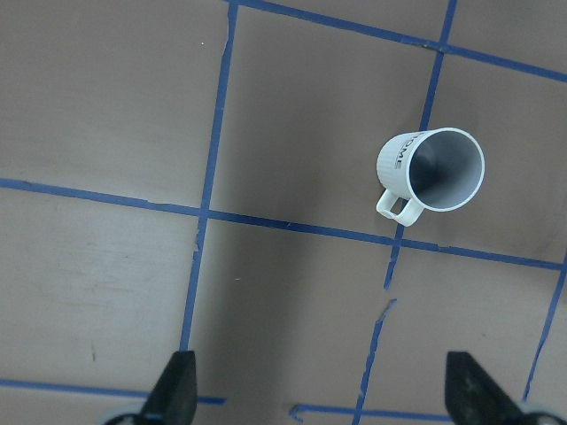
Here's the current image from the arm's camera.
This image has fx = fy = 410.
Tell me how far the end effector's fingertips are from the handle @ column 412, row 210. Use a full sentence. The handle @ column 412, row 210 is located 0.290 metres from the end effector's fingertips.
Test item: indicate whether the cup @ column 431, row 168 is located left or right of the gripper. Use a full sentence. Compared with the jaws, the cup @ column 431, row 168 is off to the right.
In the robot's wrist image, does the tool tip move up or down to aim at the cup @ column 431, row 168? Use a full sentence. The gripper, to aim squarely at the cup @ column 431, row 168, must move in the image up.
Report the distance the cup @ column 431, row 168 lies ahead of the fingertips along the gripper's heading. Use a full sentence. Only counting the approach direction, the cup @ column 431, row 168 is forward of the fingertip plane by 0.350 metres.
